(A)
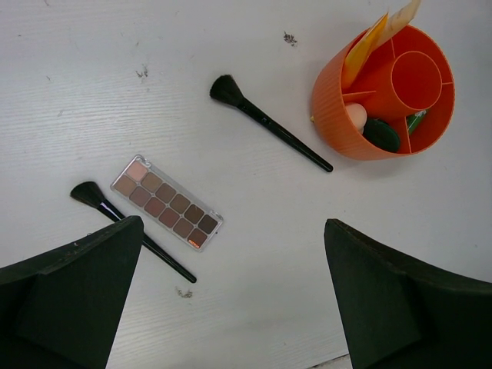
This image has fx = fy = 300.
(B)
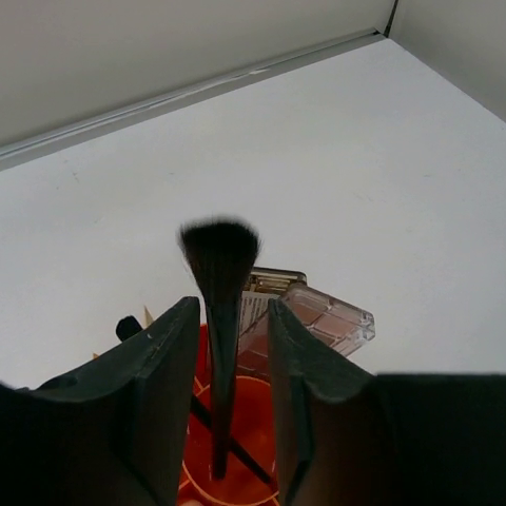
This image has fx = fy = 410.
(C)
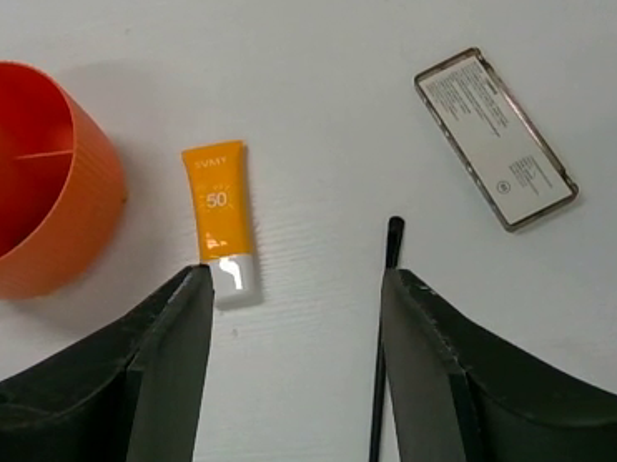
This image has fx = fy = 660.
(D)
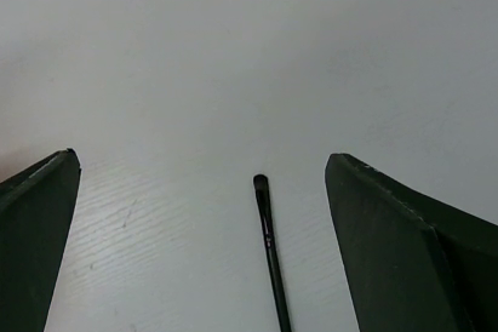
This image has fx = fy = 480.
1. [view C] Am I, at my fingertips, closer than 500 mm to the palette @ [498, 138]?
yep
